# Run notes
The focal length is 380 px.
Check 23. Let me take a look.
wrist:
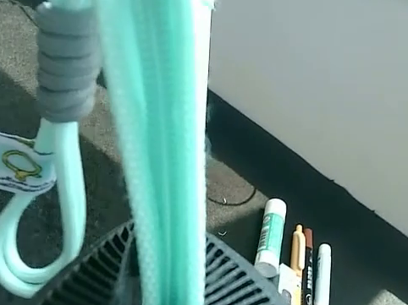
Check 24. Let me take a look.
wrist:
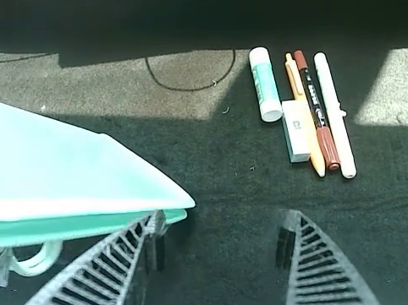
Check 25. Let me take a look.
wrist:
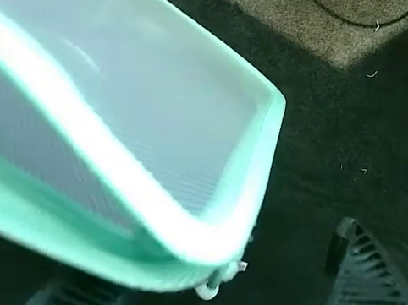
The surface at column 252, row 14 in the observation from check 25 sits 31 cm from the camera.
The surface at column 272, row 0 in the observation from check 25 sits 32 cm from the camera.
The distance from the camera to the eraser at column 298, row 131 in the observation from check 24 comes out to 35 cm.
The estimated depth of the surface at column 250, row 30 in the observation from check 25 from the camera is 31 cm.
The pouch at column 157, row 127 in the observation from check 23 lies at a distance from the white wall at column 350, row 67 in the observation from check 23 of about 39 cm.
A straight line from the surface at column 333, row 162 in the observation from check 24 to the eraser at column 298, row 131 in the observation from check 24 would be 4 cm long.
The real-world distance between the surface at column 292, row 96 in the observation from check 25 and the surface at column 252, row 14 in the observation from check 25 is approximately 7 cm.
